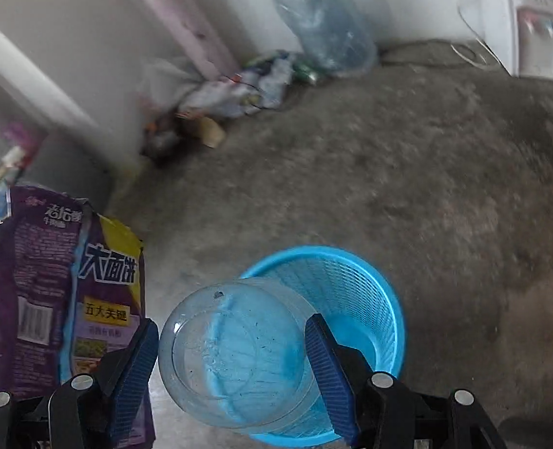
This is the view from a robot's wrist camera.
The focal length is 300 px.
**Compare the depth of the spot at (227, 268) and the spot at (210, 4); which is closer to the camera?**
The spot at (227, 268).

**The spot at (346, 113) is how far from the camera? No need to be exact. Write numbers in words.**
Thirty-three inches.

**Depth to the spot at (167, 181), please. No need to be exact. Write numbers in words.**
Forty inches.

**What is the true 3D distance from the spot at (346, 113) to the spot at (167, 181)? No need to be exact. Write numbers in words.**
Twenty-five inches.

